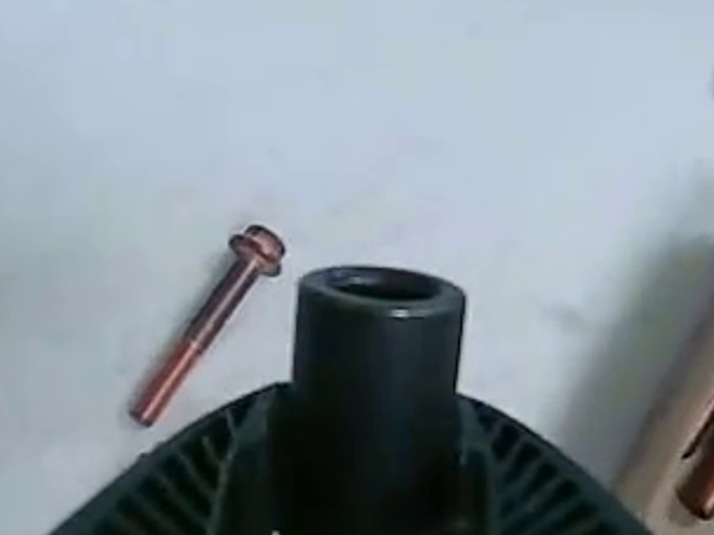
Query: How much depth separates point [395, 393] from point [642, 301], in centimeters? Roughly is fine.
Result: 25
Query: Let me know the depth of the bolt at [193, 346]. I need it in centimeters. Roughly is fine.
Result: 34
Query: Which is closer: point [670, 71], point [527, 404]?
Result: point [527, 404]
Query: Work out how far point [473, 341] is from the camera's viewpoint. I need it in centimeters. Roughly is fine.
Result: 36
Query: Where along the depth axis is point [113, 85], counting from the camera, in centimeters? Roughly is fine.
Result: 39
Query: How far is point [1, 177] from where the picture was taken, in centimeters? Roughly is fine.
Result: 37
